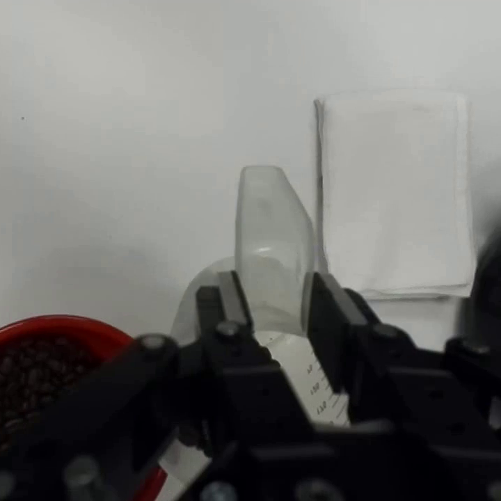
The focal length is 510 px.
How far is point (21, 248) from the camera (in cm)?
36.8
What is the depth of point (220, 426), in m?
0.109
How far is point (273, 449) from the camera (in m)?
0.082
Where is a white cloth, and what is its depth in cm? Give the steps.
Position in the image: (396, 218)
Opposite edges: (390, 91), (401, 298)
Size in the image = √((401 - 390)² + (298 - 91)²) = 207 px
Physical size ≈ 17.6 cm
Distance = focal length × physical size / size in the image = 510 × 17.6 / 207 = 43.4 cm
